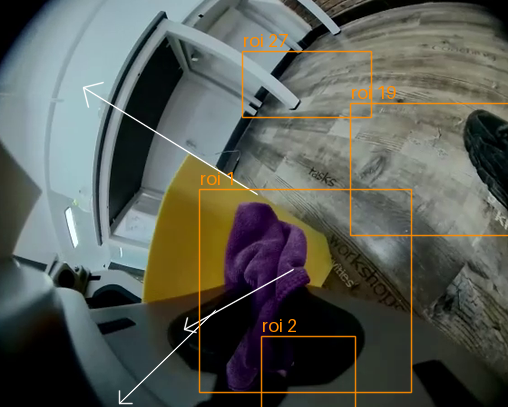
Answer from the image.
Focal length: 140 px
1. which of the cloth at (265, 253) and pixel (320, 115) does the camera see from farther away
That would be pixel (320, 115).
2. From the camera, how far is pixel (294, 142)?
About 494 mm from the camera.
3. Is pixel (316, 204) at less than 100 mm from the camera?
No
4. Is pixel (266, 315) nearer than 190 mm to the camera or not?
Yes
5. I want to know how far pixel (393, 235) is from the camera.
155 mm or so.
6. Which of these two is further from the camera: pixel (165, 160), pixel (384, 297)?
The more distant is pixel (165, 160).
